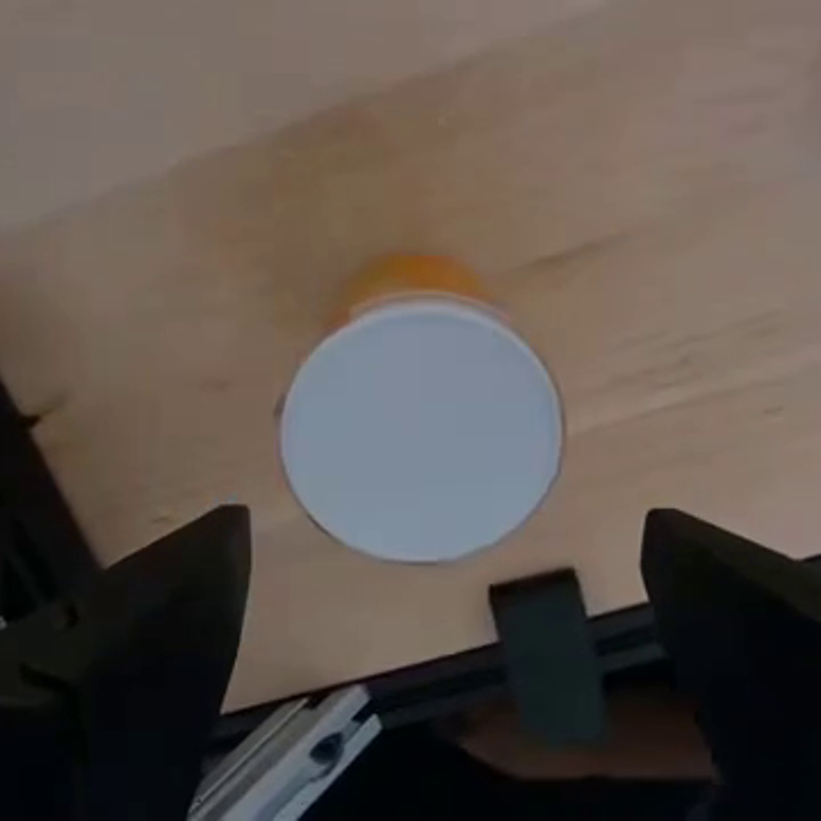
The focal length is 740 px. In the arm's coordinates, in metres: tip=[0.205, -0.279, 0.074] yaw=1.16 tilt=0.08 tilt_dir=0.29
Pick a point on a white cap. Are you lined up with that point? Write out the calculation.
White cap: pixel (420, 411)
Where the gripper would land: (450, 520)
Gap right in the picture ≈ -0.006 m
Gap up in the picture ≈ 0.018 m
Picture right, in the arm's axes = (cos(yaw), sin(yaw)) = (cos(1.16), sin(1.16)) = (0.399, 0.917)
Picture up, in the arm's axes = (-sin(yaw), cos(yaw)) = (-0.917, 0.399)
Move = gap right × picture right + gap up × picture up = -0.006 × (0.399, 0.917) + 0.018 × (-0.917, 0.399) = (-0.019, 0.002) m
Target = tip + move = (0.205, -0.279) + (-0.019, 0.002) = (0.186, -0.277) m
Length of the move = √((-0.019)² + 0.002²) = 0.019 m
Lined up (within 0.02 m)? 0.019 < 0.02, so yes
